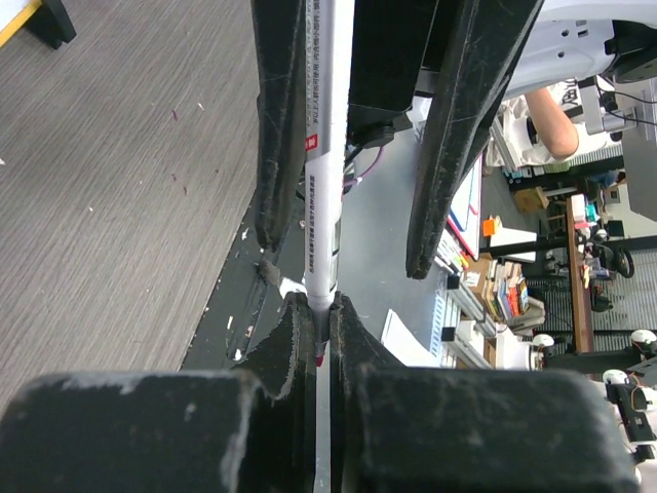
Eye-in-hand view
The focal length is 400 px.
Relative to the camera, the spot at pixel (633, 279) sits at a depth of 3.52 meters.
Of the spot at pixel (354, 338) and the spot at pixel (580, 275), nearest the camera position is the spot at pixel (354, 338).
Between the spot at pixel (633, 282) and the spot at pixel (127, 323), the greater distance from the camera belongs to the spot at pixel (633, 282).
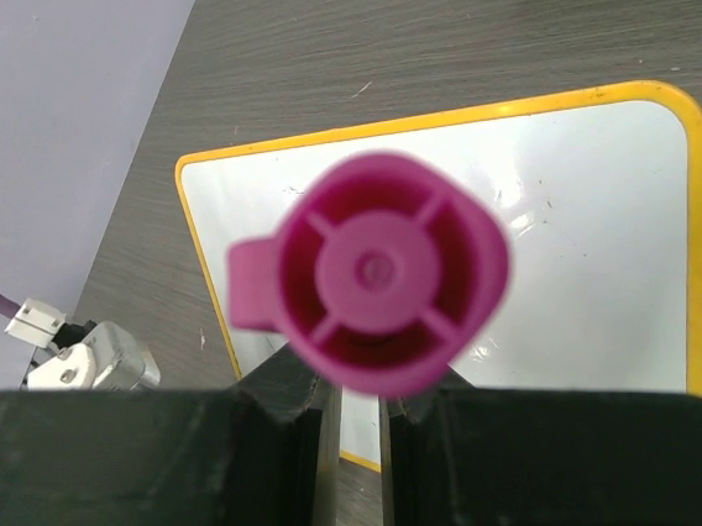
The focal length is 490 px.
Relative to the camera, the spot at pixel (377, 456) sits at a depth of 0.30 meters.
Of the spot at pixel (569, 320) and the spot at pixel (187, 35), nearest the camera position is the spot at pixel (569, 320).
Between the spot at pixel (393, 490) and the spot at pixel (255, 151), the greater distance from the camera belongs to the spot at pixel (255, 151).
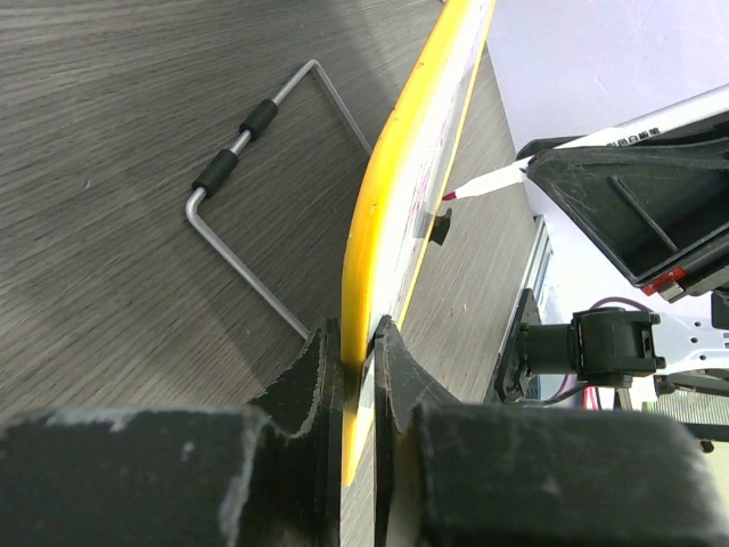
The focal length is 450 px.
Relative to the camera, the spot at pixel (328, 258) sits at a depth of 0.28 meters.
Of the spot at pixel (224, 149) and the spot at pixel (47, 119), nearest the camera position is the spot at pixel (47, 119).
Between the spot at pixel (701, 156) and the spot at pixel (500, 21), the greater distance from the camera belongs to the spot at pixel (500, 21).
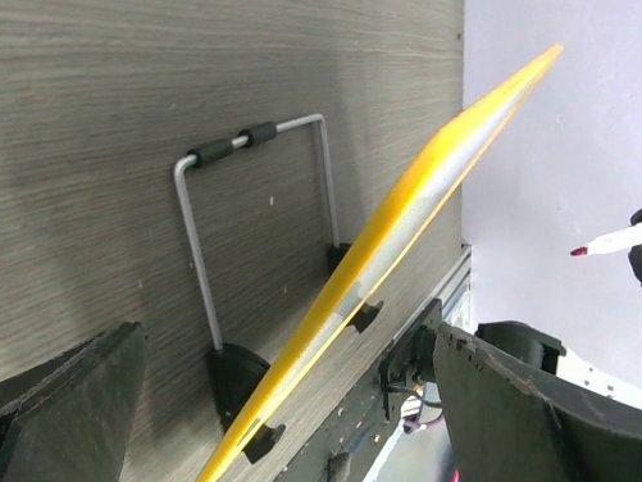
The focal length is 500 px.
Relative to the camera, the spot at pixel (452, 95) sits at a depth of 0.70 meters.
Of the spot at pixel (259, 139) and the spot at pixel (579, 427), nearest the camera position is the spot at pixel (579, 427).
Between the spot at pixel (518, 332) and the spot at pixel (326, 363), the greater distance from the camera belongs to the spot at pixel (518, 332).
